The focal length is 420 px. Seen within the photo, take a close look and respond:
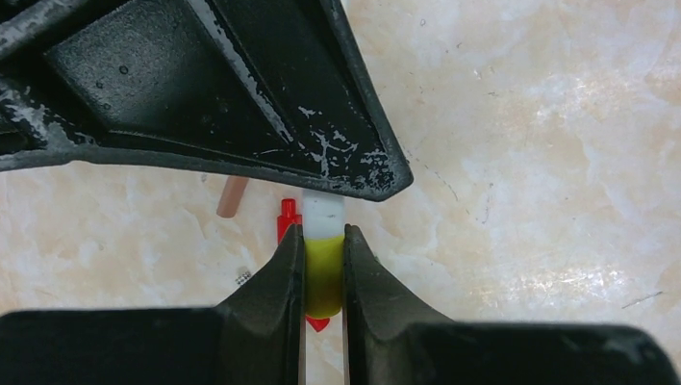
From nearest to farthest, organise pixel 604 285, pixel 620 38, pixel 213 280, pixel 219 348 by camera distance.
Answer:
1. pixel 219 348
2. pixel 620 38
3. pixel 604 285
4. pixel 213 280

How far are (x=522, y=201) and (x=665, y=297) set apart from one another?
85 millimetres

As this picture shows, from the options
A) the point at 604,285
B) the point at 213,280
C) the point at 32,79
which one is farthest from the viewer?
the point at 213,280

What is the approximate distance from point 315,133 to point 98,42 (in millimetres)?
49

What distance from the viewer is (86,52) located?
78 mm

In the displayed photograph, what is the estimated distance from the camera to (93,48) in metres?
0.078

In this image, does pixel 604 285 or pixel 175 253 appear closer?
pixel 604 285

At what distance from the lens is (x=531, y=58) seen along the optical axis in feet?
0.691

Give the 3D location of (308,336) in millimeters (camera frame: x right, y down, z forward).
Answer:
(-22, 95, 276)

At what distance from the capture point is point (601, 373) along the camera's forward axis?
0.032 meters

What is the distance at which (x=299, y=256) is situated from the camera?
11.2cm

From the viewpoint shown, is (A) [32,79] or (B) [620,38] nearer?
(A) [32,79]

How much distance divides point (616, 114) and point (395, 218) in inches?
4.83

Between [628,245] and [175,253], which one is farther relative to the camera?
[175,253]

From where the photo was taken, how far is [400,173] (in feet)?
0.367

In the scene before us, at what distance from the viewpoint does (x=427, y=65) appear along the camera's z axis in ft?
0.734

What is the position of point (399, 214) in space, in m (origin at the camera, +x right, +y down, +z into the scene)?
(0.034, 0.013, 0.244)

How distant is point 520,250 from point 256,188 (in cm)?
16.0

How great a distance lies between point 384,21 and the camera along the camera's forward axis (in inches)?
8.85

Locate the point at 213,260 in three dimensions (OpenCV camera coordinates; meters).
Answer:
(-0.088, 0.047, 0.284)

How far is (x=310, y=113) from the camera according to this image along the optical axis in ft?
0.318

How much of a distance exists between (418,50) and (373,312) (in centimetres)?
18.1

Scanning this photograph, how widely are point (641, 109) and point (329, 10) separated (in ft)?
0.631
